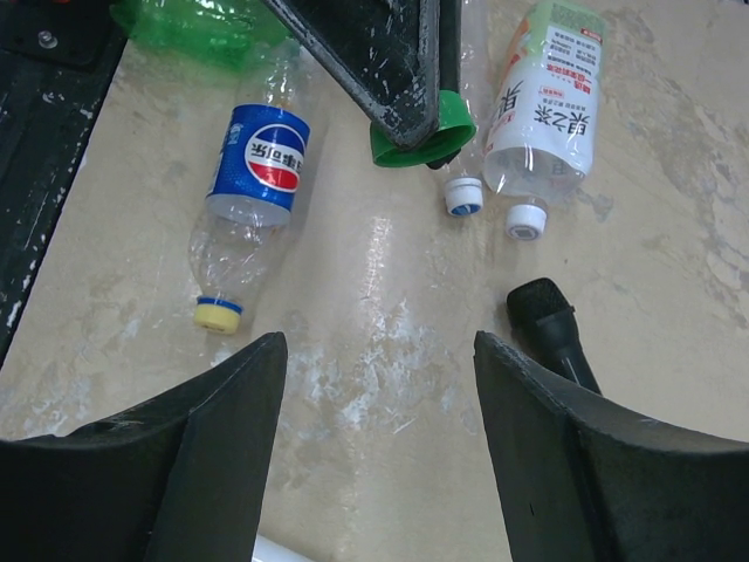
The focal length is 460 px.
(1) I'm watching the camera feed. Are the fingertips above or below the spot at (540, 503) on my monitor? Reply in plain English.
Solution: In the photo, the fingertips are above the spot at (540, 503).
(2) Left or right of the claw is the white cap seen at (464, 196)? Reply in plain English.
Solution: right
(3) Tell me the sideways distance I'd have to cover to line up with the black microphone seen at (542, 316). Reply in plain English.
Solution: Should be 12 cm to the right.
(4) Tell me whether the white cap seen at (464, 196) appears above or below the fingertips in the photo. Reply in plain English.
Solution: The white cap seen at (464, 196) appears above the fingertips in the photo.
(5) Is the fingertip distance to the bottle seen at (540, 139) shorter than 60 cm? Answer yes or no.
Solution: yes
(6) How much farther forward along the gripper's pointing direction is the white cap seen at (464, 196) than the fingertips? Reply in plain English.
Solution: Approximately 22 cm.
